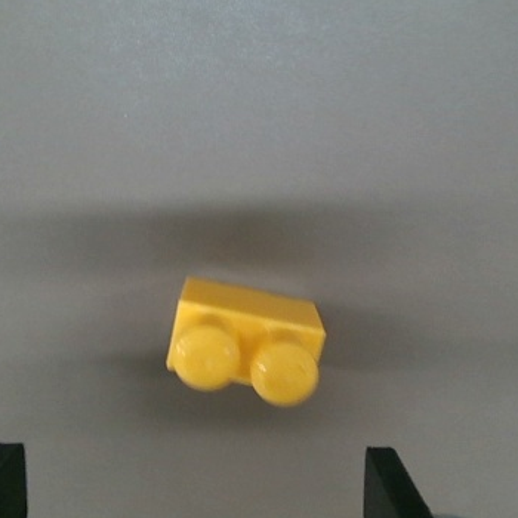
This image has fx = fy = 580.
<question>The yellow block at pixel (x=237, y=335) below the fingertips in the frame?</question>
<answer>No.</answer>
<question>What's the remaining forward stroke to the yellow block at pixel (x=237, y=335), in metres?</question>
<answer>0.073 m.</answer>
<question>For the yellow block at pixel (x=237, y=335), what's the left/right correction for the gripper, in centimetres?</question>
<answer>Right: 1.2 cm.</answer>
